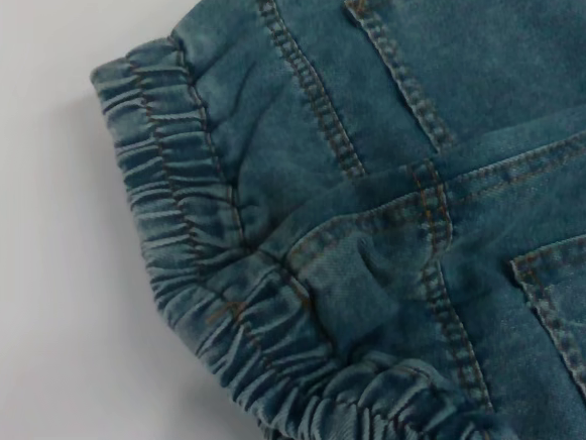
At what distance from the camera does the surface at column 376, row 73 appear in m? 0.291
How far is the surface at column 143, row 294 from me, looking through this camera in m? 0.258
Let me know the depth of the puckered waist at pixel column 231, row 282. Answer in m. 0.250
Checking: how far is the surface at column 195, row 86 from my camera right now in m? 0.276
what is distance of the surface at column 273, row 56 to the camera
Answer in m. 0.289
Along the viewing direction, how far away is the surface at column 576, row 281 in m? 0.258
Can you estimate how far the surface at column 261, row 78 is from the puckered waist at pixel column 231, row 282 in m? 0.098
